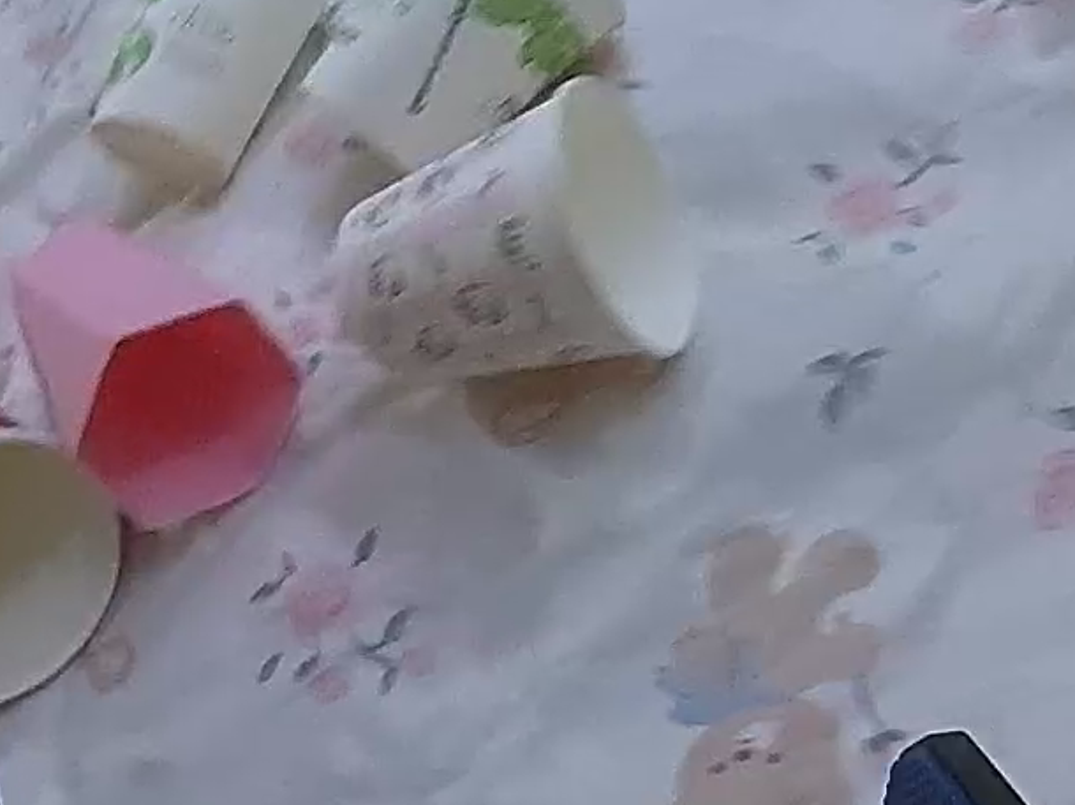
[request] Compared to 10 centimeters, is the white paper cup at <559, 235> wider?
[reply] nope
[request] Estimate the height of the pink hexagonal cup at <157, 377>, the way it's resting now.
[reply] 7.1 centimeters
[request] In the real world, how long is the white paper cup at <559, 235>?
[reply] 8.9 centimeters
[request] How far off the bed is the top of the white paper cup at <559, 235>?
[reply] 6.8 centimeters
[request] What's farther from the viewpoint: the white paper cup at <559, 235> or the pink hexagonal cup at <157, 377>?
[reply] the pink hexagonal cup
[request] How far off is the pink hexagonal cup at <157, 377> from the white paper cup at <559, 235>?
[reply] 11.3 centimeters
